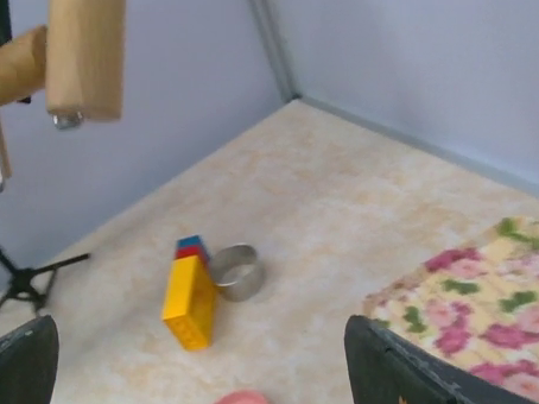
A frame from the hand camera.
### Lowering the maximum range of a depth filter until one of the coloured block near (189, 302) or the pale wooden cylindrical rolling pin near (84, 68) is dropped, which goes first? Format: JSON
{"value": "the coloured block"}

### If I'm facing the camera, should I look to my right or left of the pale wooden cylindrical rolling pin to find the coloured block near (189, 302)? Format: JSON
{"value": "left"}

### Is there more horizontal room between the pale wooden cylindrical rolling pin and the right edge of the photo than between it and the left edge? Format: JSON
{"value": "yes"}

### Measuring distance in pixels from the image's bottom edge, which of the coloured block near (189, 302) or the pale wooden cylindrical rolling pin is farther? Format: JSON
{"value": "the pale wooden cylindrical rolling pin"}

